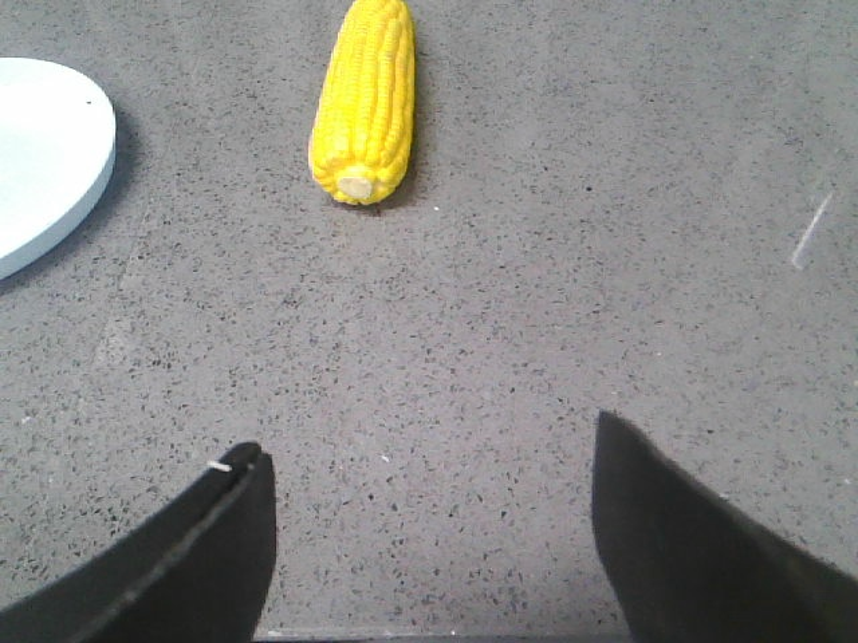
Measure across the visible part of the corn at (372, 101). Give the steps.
True size ~ 5.0 cm
Opposite edges: (321, 92), (415, 109)
Size in pixels = sqrt((415 - 321)**2 + (109 - 92)**2) = 96 px
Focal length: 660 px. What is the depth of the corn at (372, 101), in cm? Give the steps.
Depth = focal length * true size / size in pixels = 660 * 5.0 / 96 = 34.4 cm
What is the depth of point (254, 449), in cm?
10.8
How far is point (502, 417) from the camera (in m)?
0.28
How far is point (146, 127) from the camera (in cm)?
39.6
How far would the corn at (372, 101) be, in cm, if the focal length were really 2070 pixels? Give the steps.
Depth = focal length * true size / size in pixels = 2070 * 5.0 / 96 = 107.8 cm
